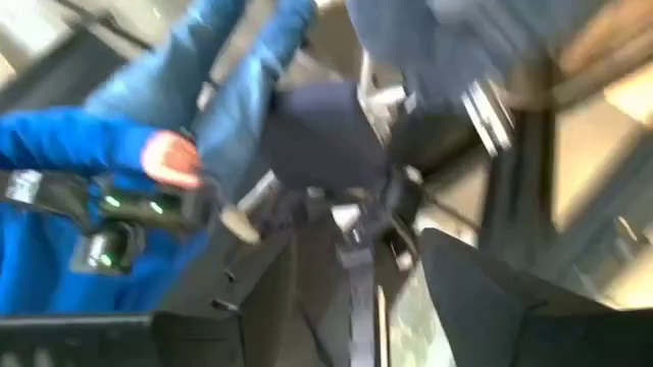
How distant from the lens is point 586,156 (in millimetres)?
186

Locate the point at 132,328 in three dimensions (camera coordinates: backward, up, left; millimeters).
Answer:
(-34, -15, 21)

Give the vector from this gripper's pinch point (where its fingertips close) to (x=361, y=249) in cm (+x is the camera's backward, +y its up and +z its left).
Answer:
(-31.1, -6.3, -2.9)

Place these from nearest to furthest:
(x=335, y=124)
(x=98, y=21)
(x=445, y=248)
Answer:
(x=445, y=248)
(x=335, y=124)
(x=98, y=21)

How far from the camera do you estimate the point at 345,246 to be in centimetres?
43.1

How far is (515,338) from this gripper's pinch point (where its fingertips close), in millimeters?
55

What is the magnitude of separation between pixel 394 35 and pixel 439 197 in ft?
1.15

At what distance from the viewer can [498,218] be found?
19.7 cm

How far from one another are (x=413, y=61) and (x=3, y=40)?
3.12m

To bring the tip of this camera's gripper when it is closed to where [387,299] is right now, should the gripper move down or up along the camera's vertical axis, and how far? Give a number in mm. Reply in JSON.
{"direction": "down", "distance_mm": 124}

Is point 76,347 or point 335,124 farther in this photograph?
point 335,124

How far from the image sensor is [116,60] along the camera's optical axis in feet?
6.63

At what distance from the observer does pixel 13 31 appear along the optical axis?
2216 mm

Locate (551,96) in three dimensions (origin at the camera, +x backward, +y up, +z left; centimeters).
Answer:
(-21.5, 5.9, -14.5)

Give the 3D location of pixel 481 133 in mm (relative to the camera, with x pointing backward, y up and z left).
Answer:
(-244, 39, -111)

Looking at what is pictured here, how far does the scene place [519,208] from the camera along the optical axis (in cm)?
19.2

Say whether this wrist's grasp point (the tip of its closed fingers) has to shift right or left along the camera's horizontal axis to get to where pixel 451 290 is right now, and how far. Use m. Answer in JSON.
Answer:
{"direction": "right", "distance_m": 0.020}

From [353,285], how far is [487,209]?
0.24 m

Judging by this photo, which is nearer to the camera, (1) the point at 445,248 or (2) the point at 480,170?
(1) the point at 445,248

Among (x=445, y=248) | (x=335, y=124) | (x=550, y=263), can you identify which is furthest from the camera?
(x=335, y=124)

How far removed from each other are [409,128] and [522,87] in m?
0.19

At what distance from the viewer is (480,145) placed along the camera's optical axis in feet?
1.20

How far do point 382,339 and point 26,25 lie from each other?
2950 mm

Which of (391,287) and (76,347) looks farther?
(391,287)

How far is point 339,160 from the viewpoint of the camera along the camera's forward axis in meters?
1.10

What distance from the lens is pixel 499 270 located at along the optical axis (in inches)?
2.88

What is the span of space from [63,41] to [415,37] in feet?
7.87
